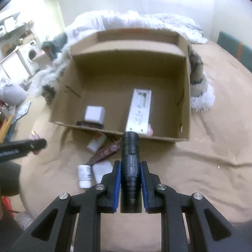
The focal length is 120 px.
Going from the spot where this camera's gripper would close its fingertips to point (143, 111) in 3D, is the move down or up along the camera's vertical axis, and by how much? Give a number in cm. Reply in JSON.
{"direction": "up", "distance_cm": 7.6}

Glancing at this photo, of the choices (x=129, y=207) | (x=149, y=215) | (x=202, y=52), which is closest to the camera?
(x=129, y=207)

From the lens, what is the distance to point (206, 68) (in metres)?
0.438

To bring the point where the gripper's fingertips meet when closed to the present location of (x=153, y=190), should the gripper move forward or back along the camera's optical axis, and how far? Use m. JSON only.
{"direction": "back", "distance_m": 0.055}

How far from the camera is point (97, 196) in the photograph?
0.067 meters

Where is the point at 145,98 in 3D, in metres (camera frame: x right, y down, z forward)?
(0.045, -0.065, 0.271)

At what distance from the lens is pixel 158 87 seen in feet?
0.970

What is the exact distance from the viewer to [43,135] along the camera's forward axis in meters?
0.302

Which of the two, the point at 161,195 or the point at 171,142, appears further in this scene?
the point at 171,142

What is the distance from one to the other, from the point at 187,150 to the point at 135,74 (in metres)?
0.237

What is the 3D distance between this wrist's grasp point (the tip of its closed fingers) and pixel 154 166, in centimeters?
11.8

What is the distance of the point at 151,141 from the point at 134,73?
0.187 meters

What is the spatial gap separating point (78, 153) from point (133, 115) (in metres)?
0.152

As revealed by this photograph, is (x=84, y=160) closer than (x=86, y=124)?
Yes

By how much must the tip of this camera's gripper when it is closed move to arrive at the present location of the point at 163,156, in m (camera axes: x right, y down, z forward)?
(0.073, 0.019, 0.109)

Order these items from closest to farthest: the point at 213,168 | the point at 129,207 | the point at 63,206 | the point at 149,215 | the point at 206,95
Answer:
the point at 63,206, the point at 129,207, the point at 149,215, the point at 213,168, the point at 206,95

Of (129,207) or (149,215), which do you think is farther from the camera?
(149,215)

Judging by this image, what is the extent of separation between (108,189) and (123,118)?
22.5 centimetres

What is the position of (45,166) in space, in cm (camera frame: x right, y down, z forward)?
(-21.3, 10.0, 24.6)

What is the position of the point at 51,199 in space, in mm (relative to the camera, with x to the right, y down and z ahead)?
(-178, 167, 198)

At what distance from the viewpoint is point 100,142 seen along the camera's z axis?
0.257 meters

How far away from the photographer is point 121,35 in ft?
1.058

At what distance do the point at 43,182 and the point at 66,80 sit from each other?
260 millimetres

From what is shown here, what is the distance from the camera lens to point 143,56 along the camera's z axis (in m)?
0.231

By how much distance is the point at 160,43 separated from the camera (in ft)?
0.918

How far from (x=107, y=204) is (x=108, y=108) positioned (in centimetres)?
26.3

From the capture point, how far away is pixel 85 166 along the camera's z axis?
0.219 metres
